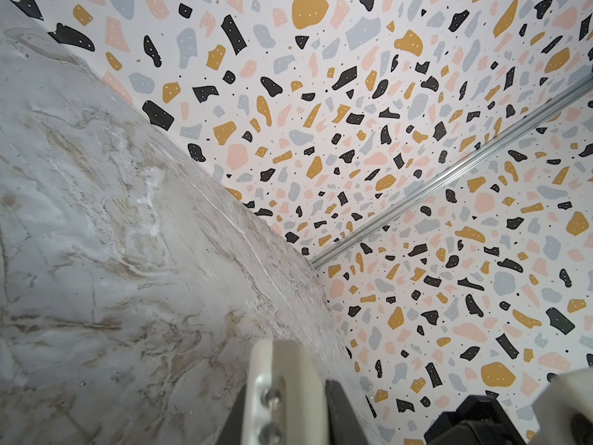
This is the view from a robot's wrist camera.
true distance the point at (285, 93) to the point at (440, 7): 33.7 cm
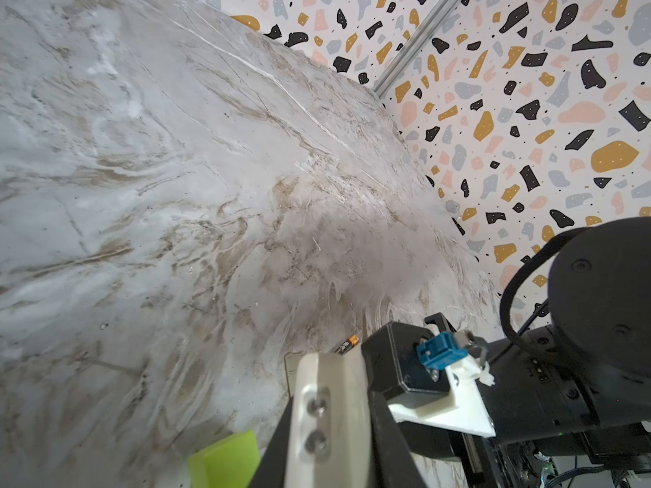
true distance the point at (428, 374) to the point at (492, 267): 69.0 cm
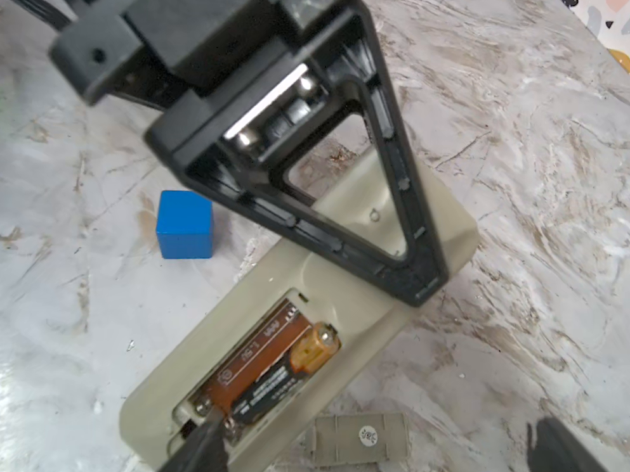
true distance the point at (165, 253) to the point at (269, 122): 19.1 cm
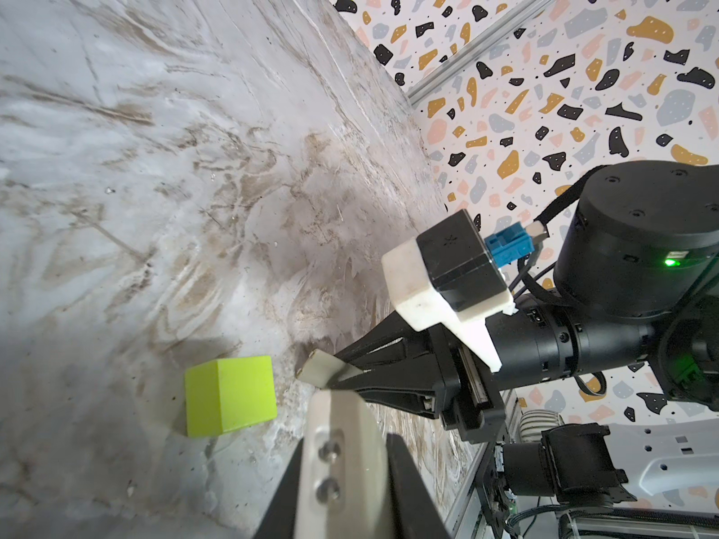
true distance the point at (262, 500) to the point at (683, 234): 22.7 cm
